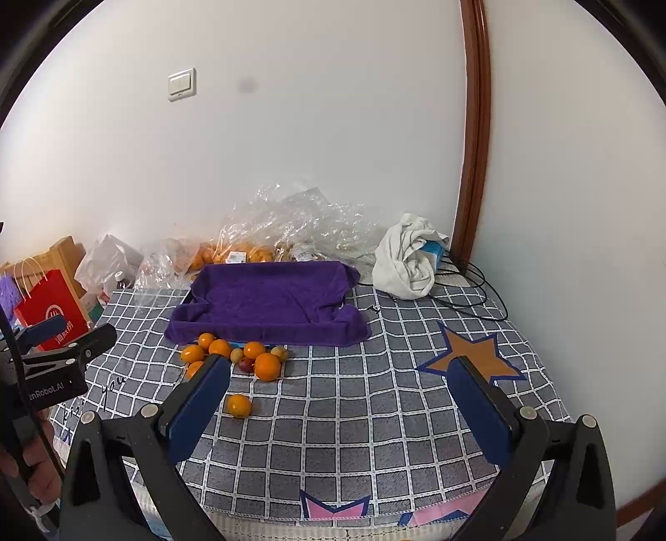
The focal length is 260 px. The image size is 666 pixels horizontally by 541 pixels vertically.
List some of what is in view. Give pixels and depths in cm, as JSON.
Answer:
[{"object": "purple towel", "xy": [271, 302], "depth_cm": 51.1}, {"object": "crumpled white cloth", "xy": [406, 264], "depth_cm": 52.9}]

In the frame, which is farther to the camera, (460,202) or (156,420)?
(460,202)

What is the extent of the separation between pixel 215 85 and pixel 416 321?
0.76m

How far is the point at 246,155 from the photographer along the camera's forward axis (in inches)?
23.34

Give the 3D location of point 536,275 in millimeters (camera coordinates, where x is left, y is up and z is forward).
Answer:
(-429, 16, 433)

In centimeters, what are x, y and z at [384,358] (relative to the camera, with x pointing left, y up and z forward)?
(-7.4, -12.0, 39.4)

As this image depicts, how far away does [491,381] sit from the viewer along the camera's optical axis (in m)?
0.34

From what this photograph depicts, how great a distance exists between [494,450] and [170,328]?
51.6 cm

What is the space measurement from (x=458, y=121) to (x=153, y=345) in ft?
3.03

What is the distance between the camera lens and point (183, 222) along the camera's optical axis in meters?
0.67

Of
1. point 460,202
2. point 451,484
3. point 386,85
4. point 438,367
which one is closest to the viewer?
point 451,484

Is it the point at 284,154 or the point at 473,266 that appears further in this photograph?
the point at 473,266

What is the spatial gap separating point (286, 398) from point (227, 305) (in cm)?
25.6

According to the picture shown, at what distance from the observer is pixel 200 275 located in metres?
0.54

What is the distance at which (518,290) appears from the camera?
1.637 ft

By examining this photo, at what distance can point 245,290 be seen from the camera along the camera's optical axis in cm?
54.2

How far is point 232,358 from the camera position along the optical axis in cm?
37.9

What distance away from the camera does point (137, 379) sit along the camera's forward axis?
32.5 cm
